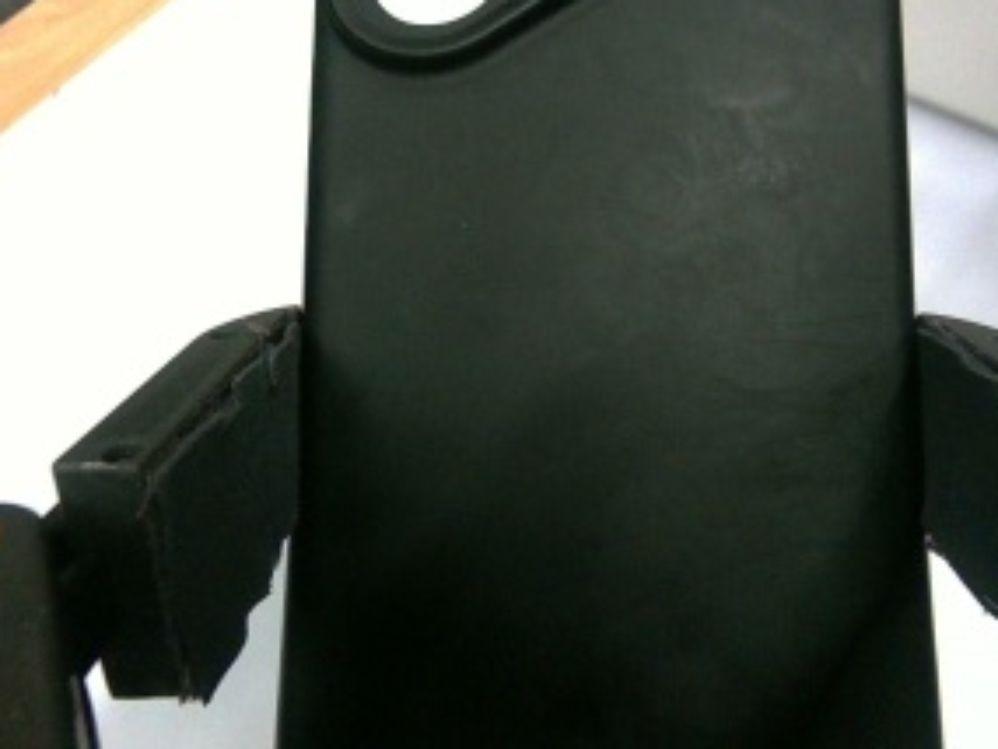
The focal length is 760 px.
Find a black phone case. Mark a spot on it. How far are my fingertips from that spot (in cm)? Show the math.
Where the fingertips would meet: pixel (602, 374), depth ~ 11.2 cm
Black phone case: pixel (607, 547), depth ~ 8.0 cm
Ahead = object depth - fingertip depth = 8.0 - 11.2 = -3.2 cm
Right of the fingertips ~ -0.2 cm
Down from the fingertips ~ 1.6 cm
Distance = sqrt(ahead**2 + right**2 + down**2) = sqrt((-3.2)**2 + (-0.2)**2 + 1.6**2) = 3.6 cm
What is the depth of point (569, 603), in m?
0.080
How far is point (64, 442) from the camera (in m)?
0.229
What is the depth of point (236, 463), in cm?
7.4
